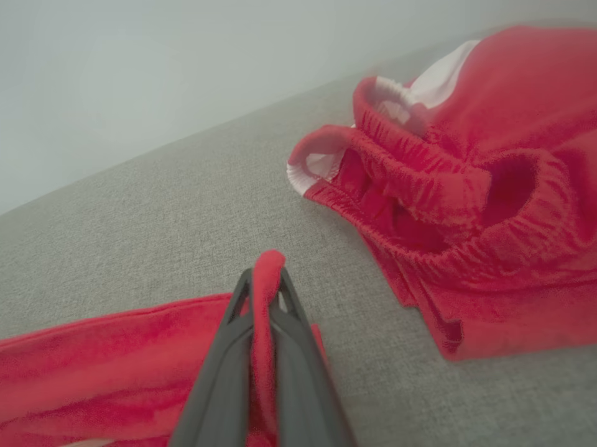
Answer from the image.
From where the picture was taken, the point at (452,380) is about 11 centimetres away.
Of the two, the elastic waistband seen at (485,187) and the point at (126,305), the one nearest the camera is the elastic waistband seen at (485,187).
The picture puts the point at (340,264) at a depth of 16 centimetres.
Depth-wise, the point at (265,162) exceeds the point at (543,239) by 14 centimetres.
